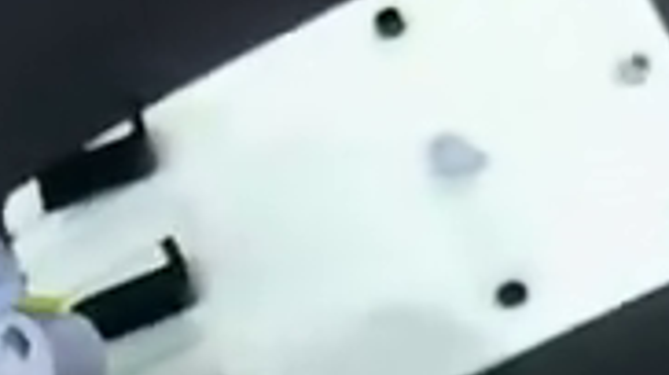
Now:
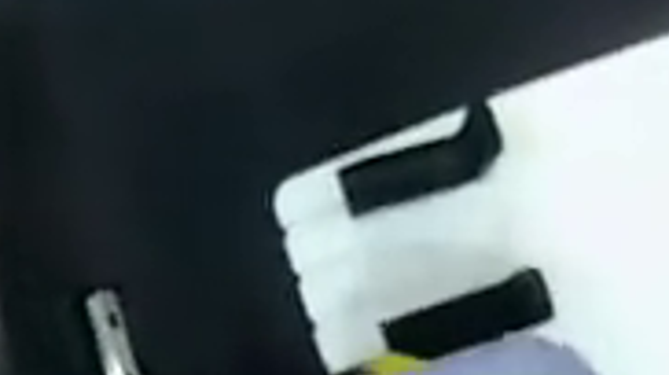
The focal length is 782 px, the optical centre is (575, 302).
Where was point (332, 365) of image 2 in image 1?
hidden
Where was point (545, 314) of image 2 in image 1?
[193, 283]
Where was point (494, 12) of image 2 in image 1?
[175, 20]
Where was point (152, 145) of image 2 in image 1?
out of view
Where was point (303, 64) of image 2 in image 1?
[28, 87]
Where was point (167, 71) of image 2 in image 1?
out of view
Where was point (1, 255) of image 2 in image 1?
out of view
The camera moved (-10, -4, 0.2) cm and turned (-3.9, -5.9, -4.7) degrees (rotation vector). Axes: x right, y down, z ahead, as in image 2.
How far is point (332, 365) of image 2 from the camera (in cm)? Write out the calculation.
Match in image 1: hidden, so can't triangulate
Estimated depth ≈ 29.8 cm
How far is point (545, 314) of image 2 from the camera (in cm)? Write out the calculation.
Match in image 1: (193, 283)
Lens distortion: too large to triangulate
Estimated depth ≈ 27.2 cm
